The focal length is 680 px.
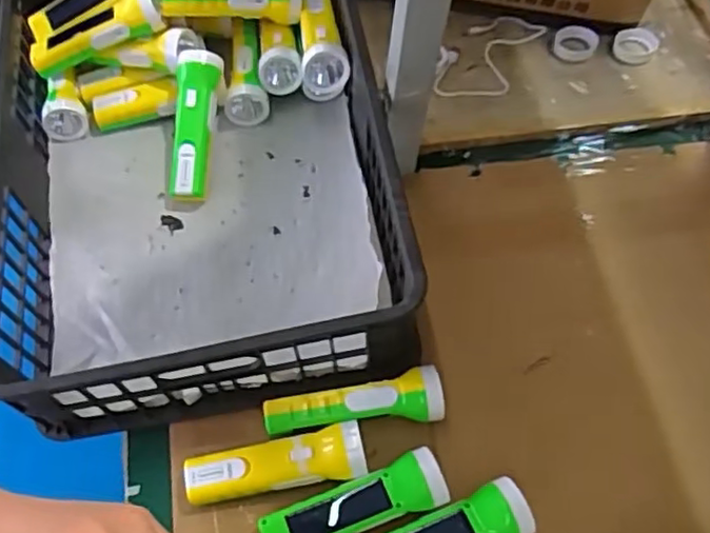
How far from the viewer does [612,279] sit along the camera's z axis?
776mm

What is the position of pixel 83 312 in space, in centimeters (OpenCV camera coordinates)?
(-29.7, 5.1, 72.1)

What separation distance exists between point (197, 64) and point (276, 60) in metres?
0.095

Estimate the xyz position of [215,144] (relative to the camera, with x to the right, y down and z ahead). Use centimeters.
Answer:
(-17.5, -14.9, 85.0)

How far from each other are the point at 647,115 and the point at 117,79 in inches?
25.74

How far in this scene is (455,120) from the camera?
87.6 centimetres

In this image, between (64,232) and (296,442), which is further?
(64,232)

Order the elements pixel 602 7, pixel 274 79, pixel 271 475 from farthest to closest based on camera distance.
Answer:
pixel 602 7, pixel 274 79, pixel 271 475

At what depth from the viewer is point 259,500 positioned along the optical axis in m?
0.613

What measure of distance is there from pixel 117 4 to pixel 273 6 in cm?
18.7

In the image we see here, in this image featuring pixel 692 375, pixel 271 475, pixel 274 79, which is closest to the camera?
pixel 271 475

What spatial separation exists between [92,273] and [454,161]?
1.458 feet

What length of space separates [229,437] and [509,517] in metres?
0.274

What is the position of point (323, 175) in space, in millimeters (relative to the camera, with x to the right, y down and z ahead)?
(-39, -105, 816)

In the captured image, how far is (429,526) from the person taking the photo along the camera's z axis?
0.583 meters

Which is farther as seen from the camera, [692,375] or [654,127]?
[654,127]

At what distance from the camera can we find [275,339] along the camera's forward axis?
0.565 meters

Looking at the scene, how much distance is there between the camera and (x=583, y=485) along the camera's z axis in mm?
664

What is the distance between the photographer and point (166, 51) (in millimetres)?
843

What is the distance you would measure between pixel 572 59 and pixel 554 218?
26.2 centimetres

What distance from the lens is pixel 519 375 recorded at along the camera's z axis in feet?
2.314

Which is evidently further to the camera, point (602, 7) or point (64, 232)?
point (602, 7)

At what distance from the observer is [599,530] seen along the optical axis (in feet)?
2.100
